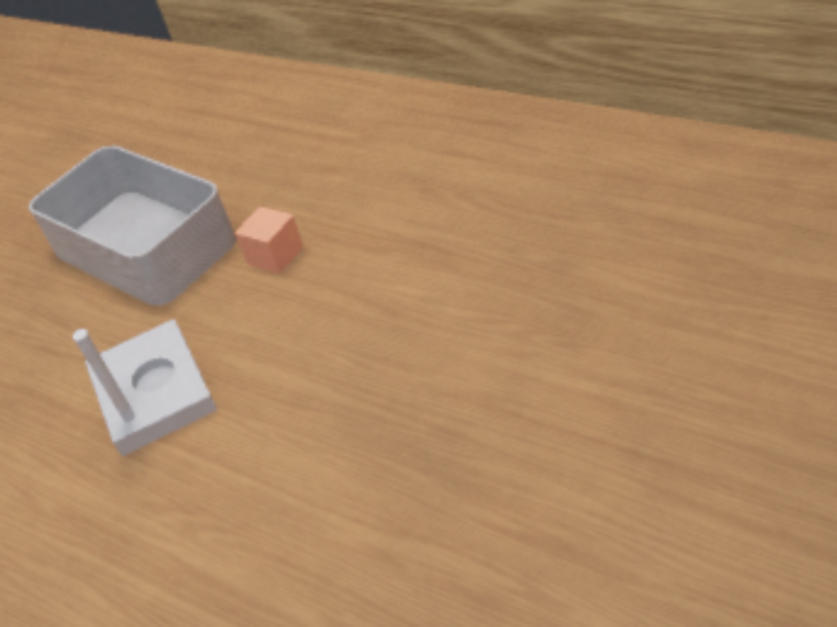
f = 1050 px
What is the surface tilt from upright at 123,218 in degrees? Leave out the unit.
90

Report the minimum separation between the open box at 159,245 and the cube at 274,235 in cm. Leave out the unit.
2

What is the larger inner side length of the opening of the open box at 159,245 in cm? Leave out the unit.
12

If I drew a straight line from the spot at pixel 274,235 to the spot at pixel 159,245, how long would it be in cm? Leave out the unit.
7

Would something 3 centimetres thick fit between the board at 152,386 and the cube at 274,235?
yes

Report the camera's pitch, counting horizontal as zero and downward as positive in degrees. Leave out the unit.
44

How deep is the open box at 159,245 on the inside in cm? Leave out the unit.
4

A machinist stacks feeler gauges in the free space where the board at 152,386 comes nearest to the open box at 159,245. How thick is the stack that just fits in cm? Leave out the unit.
3

